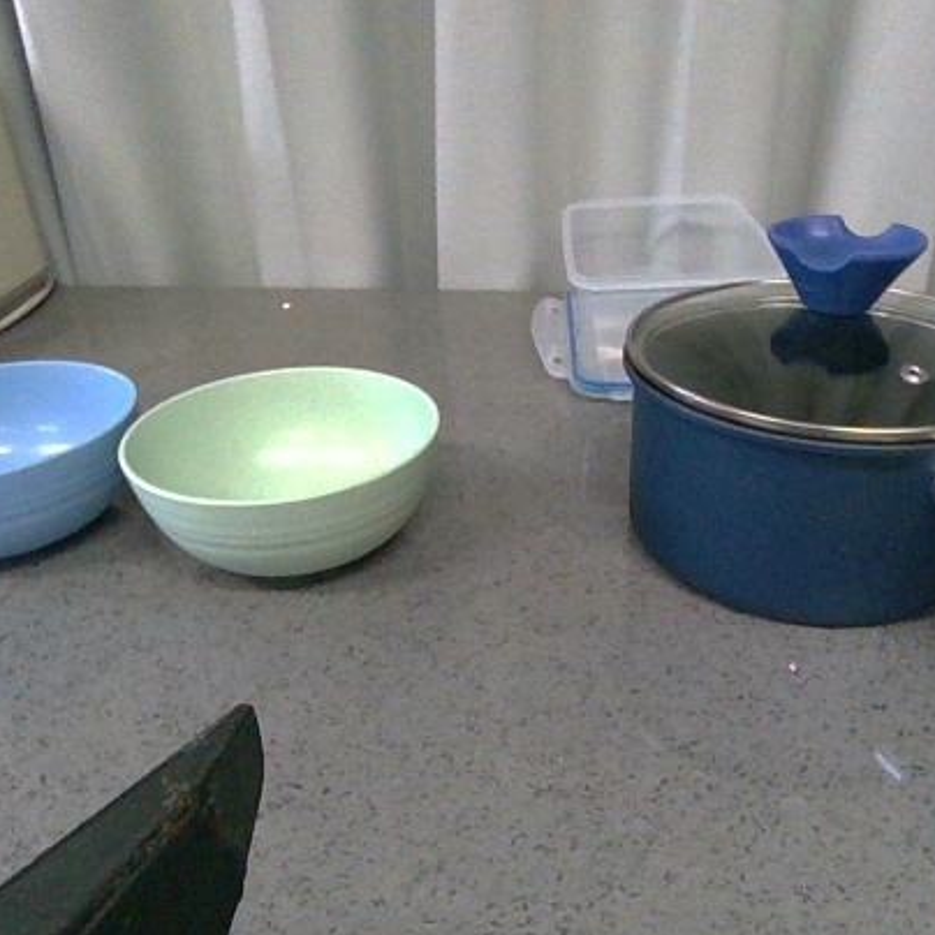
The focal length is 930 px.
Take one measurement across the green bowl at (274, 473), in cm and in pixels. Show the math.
Actual span ≈ 12.3 cm
Edge pixels: (123, 472), (429, 472)
Apparent span = 429 - 123 = 306 px
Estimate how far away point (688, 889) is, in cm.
25.9
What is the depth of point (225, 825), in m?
0.089
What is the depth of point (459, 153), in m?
0.693
